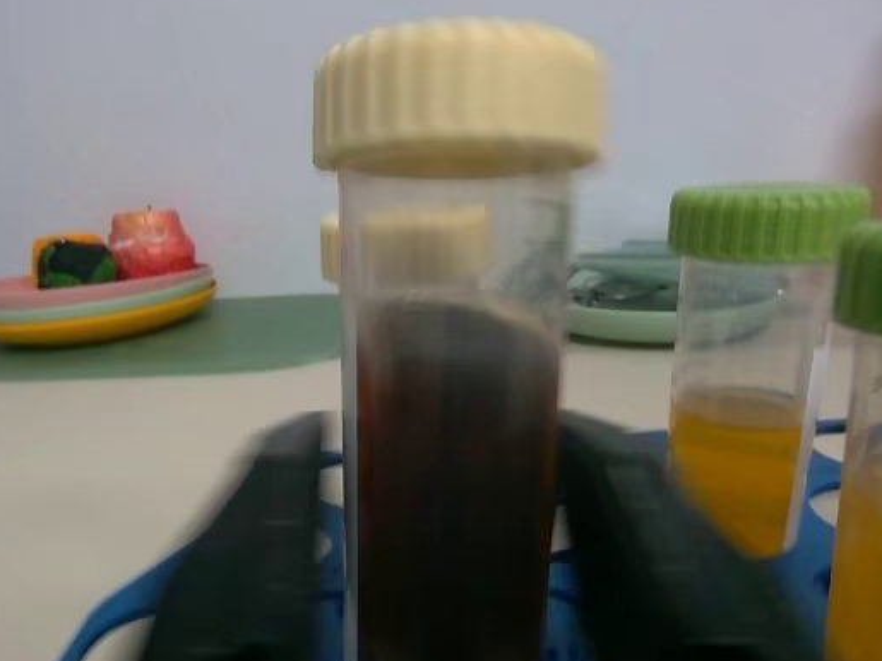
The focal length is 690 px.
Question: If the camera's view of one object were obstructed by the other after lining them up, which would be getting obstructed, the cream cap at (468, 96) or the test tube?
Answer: the test tube

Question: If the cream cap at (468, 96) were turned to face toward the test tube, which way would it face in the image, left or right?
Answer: right

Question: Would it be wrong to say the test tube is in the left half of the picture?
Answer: yes

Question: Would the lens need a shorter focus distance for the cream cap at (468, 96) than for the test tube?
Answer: yes

